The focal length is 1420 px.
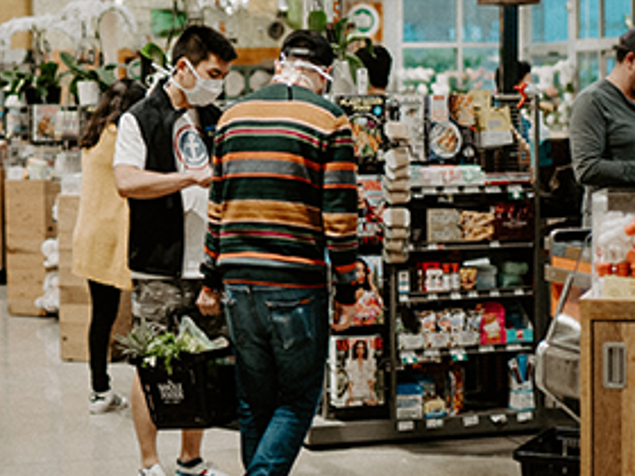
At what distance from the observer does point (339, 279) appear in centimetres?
460

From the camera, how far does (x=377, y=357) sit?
6.09m

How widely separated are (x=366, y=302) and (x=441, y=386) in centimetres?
57

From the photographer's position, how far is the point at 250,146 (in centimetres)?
463

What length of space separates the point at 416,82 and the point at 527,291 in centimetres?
1102

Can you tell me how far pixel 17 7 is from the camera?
24.8m

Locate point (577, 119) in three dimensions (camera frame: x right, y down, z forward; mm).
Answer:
(1034, -482, 5921)

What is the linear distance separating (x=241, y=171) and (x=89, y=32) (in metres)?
8.75

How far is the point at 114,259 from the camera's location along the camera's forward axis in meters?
6.58

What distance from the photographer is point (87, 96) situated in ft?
33.9

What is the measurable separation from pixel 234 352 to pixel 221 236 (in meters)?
0.43

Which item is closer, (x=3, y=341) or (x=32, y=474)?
(x=32, y=474)

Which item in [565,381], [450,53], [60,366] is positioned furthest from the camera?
[450,53]

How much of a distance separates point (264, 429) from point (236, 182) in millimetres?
845

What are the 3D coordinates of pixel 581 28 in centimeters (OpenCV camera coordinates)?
(378, -304, 2123)

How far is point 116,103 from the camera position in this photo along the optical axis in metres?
6.66

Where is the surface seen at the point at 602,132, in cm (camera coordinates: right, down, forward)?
(112, -42, 588)

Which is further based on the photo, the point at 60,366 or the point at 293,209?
the point at 60,366

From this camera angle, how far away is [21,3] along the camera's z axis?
24.9 meters

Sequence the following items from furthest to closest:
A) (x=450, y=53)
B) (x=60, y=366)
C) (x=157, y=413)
(x=450, y=53)
(x=60, y=366)
(x=157, y=413)

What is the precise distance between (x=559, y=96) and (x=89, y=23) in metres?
4.71

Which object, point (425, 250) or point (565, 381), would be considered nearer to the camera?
point (565, 381)

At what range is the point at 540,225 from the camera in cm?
636
